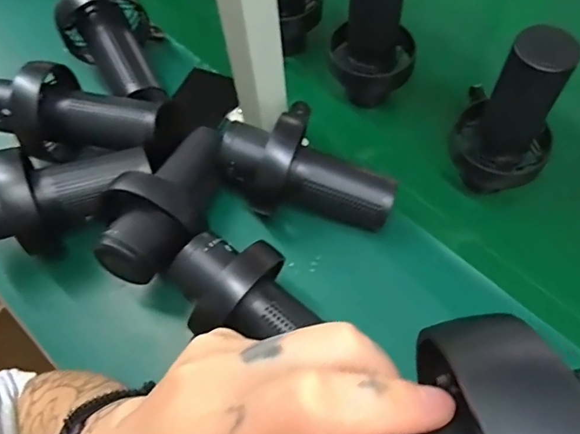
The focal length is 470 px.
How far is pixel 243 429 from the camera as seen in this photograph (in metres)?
0.110

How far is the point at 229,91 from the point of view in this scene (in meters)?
0.564

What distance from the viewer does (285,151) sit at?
435 mm

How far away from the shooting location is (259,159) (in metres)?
0.437

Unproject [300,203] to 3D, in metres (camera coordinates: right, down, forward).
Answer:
(0.014, -0.011, 0.492)

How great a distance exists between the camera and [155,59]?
64.3 centimetres

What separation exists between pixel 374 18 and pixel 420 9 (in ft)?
1.133

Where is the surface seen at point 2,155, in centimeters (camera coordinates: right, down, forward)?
(-25.2, -5.0, 44.9)

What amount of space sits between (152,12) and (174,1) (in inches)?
1.61

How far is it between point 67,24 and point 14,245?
251 mm

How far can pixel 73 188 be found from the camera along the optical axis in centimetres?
47.4

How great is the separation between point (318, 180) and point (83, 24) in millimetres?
335

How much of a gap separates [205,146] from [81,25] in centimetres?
22.6

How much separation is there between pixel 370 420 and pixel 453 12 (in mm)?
818

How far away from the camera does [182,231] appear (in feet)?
1.418

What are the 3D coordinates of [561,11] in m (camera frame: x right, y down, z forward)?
(0.414, -0.307, 0.714)

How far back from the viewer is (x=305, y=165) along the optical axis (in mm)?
454

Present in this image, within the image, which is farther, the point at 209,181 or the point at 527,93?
the point at 209,181

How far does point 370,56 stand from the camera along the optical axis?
55.9cm
